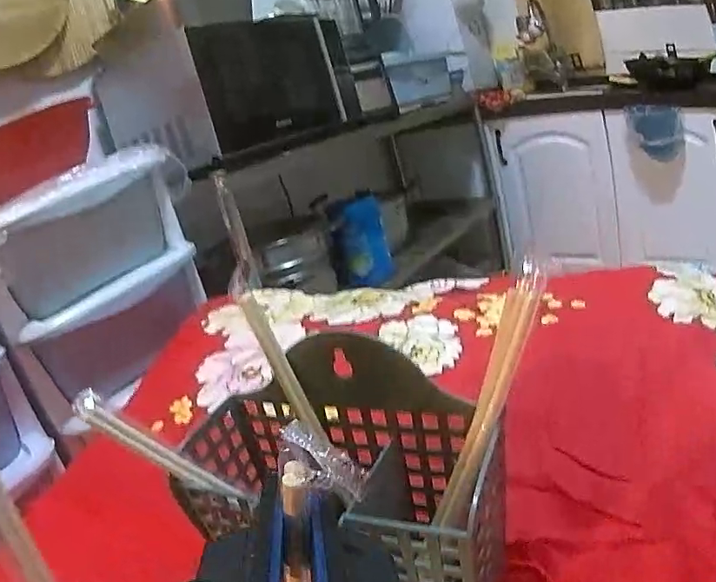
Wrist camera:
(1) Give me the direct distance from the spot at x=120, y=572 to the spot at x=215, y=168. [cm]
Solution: approximately 69.7 cm
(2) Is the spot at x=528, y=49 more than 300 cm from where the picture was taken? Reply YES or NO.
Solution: NO
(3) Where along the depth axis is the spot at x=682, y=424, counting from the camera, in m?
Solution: approximately 0.349 m
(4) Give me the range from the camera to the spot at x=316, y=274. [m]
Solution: approximately 1.044 m
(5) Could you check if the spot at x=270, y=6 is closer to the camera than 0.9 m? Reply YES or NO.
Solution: NO
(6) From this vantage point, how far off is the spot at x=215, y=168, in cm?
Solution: approximately 88.3 cm
